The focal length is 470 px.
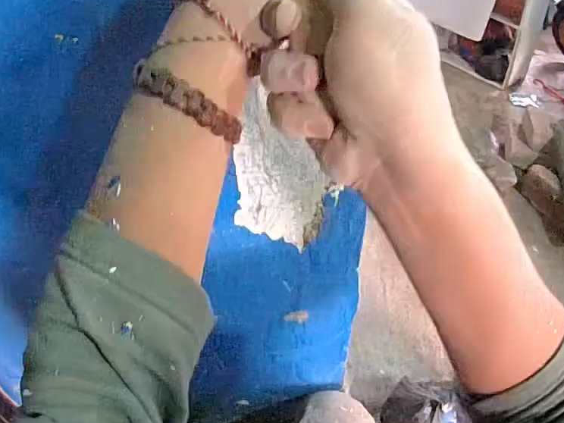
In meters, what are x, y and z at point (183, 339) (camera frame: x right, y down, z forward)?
(-0.049, 0.063, 0.221)

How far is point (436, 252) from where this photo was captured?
0.196m

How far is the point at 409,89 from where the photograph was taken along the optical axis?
164 millimetres

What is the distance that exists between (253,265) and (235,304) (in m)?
0.075

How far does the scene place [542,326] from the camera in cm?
21.3

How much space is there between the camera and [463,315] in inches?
8.46

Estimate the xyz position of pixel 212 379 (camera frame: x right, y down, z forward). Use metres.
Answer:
(-0.113, 0.266, 0.706)

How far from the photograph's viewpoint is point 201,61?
0.670 ft

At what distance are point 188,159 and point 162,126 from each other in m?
0.020

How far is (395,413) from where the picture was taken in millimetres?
712

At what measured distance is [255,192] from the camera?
0.442 m

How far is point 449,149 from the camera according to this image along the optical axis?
0.568 feet

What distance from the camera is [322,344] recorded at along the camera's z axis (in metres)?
0.649

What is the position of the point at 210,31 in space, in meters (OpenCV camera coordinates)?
(-0.033, -0.082, 0.199)
